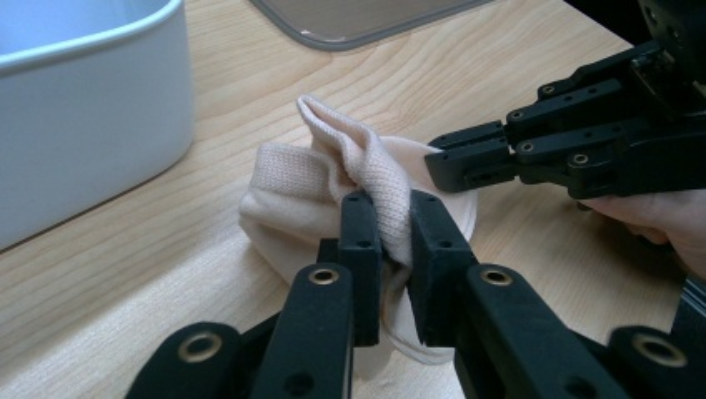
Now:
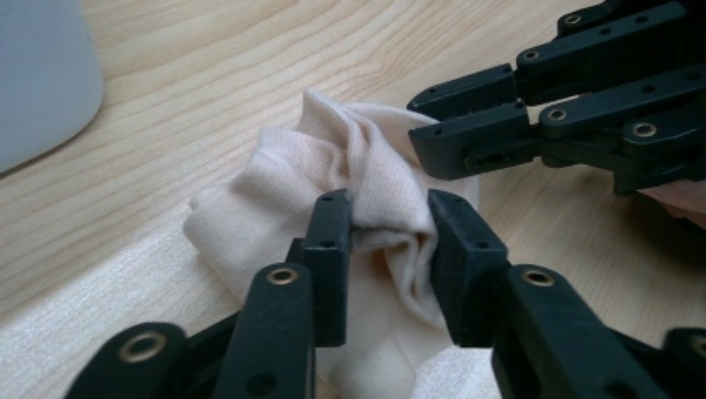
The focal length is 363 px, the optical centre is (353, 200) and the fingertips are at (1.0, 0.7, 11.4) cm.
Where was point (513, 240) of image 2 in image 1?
[505, 252]
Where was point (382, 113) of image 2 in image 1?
[399, 144]
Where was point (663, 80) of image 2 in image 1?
[598, 130]
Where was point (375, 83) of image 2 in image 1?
[393, 128]
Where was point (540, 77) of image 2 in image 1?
[524, 130]
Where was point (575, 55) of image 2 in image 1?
[548, 115]
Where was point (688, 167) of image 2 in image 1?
[612, 185]
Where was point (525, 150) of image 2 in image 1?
[507, 171]
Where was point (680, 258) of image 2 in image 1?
[644, 273]
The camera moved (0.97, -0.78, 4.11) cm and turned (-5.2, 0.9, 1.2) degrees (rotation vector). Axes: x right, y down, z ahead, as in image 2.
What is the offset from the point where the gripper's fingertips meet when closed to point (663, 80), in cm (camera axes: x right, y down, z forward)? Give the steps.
Match in image 1: (598, 130)
Lens distortion: small
With the camera's turn undone = (598, 130) rotated by (5.2, -0.9, -1.2) degrees = (593, 91)
Disparity in x = 593 - 663 = -70 px
Pixels from centre = 593 - 353 = 240 px
Depth = (focal length * move right - pixels from centre * move ahead) / disparity = (363 * 0.97 - 240 * 4.11) / (-70) = (352.11 - 986.4) / (-70) = -634.29 / (-70) = 9.1 cm
Right of the camera = (x - centre x) * depth / focal length = (663 - 353) * 9.1 / 363 = 7.8 cm
Down from the camera = (y - centre y) * depth / focal length = (80 - 200) * 9.1 / 363 = -3.0 cm
Offset = (right, down, depth) - fingertips = (7.8, -3.0, 9.1) - (1.0, 0.7, 11.4) = (6.8, -3.7, -2.3) cm
Would the fingertips close on that exact spot? no
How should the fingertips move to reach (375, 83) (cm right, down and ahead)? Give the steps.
Match in image 1: (393, 128)
Lens distortion: small, but there's too little parallax to triangulate reliably
Depth by eye ≈ 18.1 cm
Right of the camera = (x - centre x) * depth / focal length = (375 - 353) * 18.1 / 363 = 1.1 cm
Down from the camera = (y - centre y) * depth / focal length = (83 - 200) * 18.1 / 363 = -5.8 cm
Offset = (right, down, depth) - fingertips = (1.1, -5.8, 18.1) - (1.0, 0.7, 11.4) = (0.1, -6.5, 6.7) cm
Would the fingertips close on that exact spot? no
